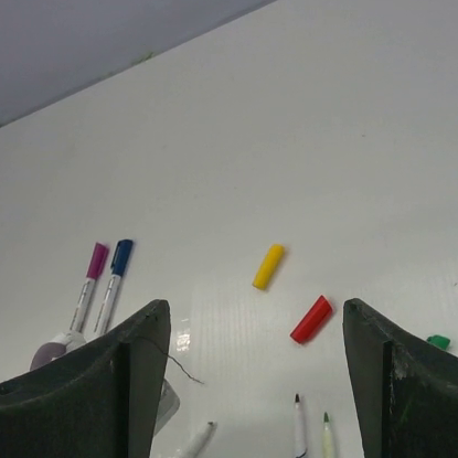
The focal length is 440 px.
If the left half of the photo were blacked out, could you still see the red cap seen at <321, 309>?
Yes.
To push the red cap seen at <321, 309> aside, should the gripper travel along the right or left part of the frame?
Right.
